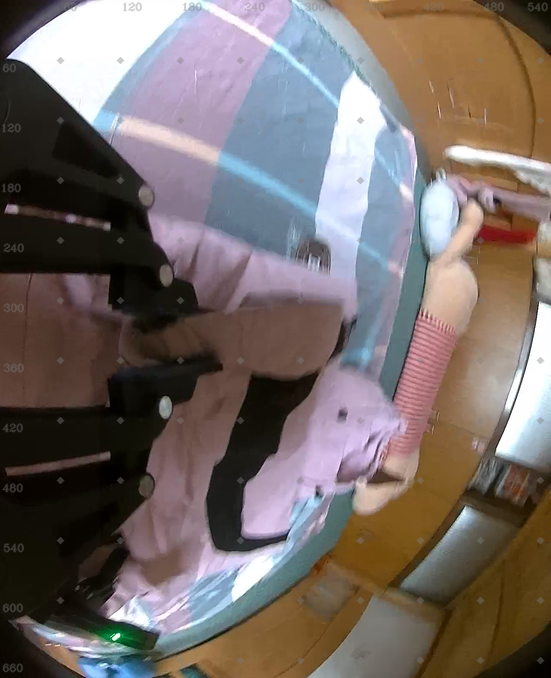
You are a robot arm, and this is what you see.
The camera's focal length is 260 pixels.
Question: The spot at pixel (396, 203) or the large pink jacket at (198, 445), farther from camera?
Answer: spot at pixel (396, 203)

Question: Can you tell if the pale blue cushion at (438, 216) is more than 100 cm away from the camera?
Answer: no

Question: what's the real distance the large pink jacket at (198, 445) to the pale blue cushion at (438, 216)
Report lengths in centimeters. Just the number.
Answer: 78.8

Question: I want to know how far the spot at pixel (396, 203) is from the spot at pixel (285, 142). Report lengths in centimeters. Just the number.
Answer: 36.1

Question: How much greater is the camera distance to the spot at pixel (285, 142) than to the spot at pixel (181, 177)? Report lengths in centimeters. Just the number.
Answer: 6.1

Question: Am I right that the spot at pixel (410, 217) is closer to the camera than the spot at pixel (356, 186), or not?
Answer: no

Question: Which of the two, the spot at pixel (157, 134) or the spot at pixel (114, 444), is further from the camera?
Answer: spot at pixel (157, 134)

